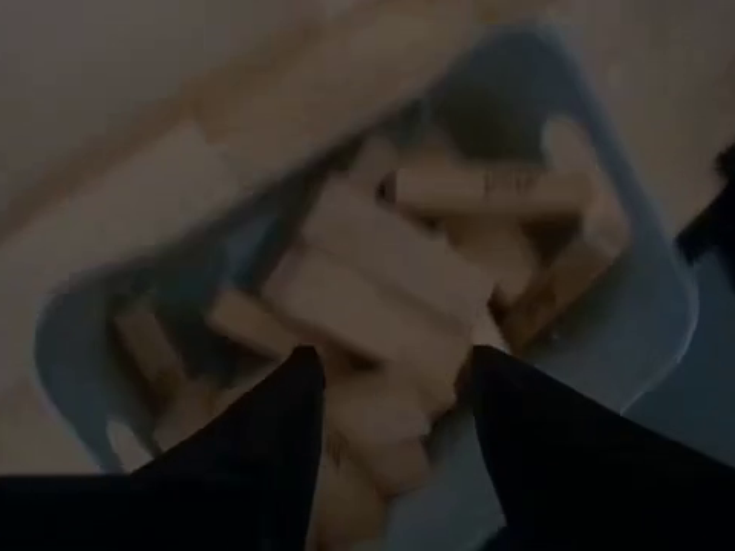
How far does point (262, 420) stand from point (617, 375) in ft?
0.539

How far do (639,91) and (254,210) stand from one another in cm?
23.0

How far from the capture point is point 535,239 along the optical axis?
8.10 inches

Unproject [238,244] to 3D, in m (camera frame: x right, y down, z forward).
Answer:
(-0.057, -0.014, 0.216)

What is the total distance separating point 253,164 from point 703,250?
269 millimetres

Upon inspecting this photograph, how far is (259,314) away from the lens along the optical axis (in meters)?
0.174

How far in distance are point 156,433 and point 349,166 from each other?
11.7cm

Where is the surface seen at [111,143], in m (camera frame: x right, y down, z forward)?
(-0.107, -0.055, 0.203)

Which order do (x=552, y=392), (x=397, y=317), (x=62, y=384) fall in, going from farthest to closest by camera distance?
(x=397, y=317) > (x=62, y=384) > (x=552, y=392)

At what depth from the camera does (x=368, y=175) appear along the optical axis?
18.8 cm

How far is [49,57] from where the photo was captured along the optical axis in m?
0.196

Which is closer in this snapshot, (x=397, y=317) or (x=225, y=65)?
(x=397, y=317)

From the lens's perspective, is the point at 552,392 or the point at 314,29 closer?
the point at 552,392

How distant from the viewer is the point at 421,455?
0.196 metres

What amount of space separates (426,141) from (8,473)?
0.712 feet

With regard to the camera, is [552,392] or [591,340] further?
[591,340]

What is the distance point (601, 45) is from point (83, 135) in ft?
0.882

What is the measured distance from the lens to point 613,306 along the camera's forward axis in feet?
0.671

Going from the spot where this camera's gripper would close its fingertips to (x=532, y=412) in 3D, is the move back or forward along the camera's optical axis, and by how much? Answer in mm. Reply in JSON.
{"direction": "back", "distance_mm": 34}

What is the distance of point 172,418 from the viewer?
16.9 cm

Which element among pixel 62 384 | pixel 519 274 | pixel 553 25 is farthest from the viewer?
pixel 553 25

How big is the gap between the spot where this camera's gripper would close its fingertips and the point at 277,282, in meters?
0.074

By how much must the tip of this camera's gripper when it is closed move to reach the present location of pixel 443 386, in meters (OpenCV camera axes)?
(0.022, 0.023, 0.085)

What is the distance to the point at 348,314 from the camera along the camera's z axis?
0.571ft

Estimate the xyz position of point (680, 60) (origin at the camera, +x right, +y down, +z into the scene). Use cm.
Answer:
(18.5, -12.7, 29.7)

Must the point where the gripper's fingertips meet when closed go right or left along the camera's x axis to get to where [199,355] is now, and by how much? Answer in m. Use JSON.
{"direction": "left", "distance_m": 0.077}

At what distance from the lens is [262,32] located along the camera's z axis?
0.729ft
